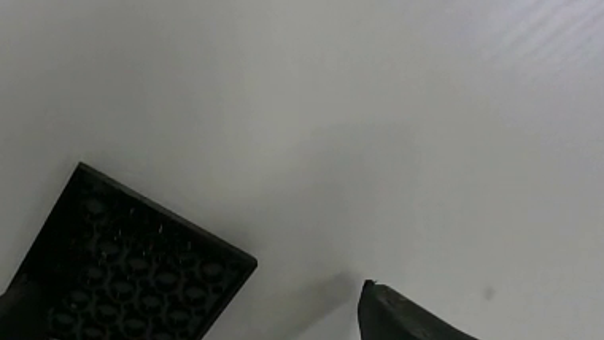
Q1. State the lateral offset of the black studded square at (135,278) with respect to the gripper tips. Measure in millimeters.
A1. left 16 millimeters

